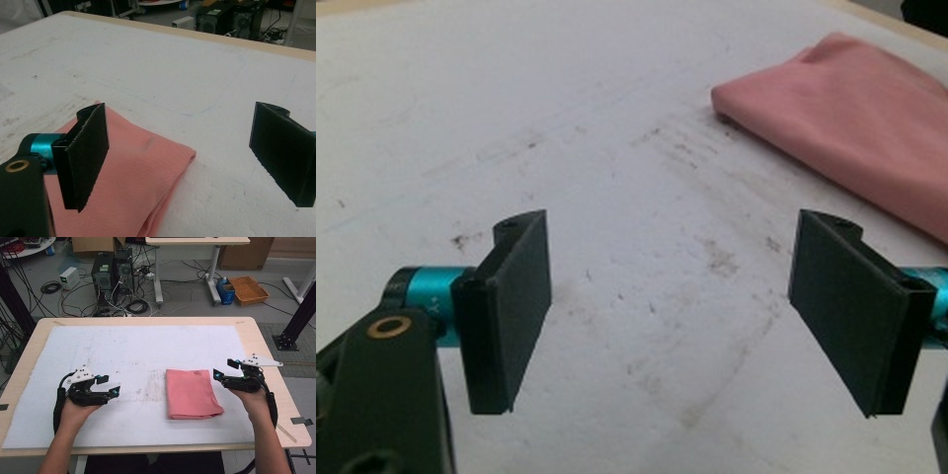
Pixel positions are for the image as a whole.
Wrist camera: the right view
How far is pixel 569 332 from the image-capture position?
0.164 metres

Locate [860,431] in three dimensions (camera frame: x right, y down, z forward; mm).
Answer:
(82, 70, 153)

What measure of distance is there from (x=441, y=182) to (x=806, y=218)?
0.174 m

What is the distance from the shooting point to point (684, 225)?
0.212m

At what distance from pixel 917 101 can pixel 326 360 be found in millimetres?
330

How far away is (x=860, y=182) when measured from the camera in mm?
235

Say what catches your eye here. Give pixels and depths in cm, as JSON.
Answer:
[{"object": "cloth", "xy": [897, 139], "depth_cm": 24.5}]

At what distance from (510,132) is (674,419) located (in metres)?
0.177

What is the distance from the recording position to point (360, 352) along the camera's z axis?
6.1 centimetres

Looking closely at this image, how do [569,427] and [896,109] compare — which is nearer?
[569,427]

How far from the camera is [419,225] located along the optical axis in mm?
190

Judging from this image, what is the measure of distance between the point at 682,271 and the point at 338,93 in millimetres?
224

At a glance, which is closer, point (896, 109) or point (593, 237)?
point (593, 237)

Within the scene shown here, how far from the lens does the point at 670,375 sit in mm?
158

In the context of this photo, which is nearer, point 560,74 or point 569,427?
point 569,427

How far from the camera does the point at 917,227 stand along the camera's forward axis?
23.4 cm

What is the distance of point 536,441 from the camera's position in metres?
0.137

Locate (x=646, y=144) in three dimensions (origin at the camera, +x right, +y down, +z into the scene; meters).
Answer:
(0.009, -0.054, 0.253)
